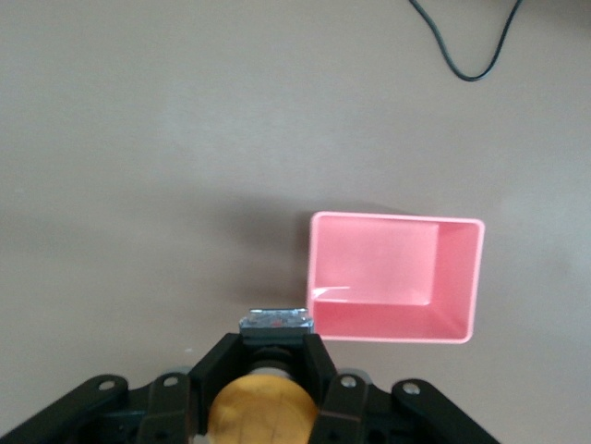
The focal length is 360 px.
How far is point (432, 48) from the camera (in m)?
0.344
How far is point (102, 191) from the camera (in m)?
0.349
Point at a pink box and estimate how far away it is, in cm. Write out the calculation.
Position in the image: (392, 277)
Opposite edges: (392, 341), (398, 215)
Span in pixels = sqrt((398 - 392)^2 + (341 - 215)^2) = 126 px
Actual span: about 12.3 cm
Distance from the camera = focal length * actual span / span in pixels = 360 * 12.3 / 126 = 35.1 cm
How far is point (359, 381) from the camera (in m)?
0.116
